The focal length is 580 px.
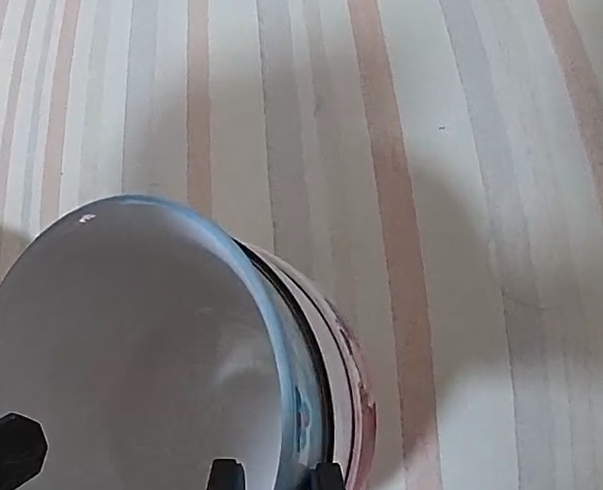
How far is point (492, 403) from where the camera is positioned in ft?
0.608

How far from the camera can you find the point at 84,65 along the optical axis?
0.310 m

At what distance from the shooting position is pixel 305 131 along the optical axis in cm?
24.1

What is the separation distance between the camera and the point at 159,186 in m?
0.263

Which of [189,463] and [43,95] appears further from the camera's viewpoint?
[43,95]

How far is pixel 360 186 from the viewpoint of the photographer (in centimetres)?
22.5

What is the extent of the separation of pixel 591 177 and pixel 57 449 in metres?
0.206

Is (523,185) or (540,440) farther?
(523,185)

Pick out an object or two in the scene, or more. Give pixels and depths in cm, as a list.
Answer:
- bowl (128, 389): 17.8 cm

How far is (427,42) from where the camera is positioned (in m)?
0.231

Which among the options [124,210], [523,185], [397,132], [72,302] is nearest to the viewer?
[124,210]

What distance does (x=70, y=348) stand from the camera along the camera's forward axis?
0.551ft

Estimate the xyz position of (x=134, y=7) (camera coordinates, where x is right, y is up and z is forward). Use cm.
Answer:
(-9.4, 14.1, 30.7)

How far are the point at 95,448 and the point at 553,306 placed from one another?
0.162 m

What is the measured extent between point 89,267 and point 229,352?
0.050 metres

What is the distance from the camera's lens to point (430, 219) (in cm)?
21.1

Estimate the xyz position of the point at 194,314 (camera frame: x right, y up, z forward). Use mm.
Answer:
(-33, -21, 177)

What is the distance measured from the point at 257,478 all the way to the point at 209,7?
0.233m
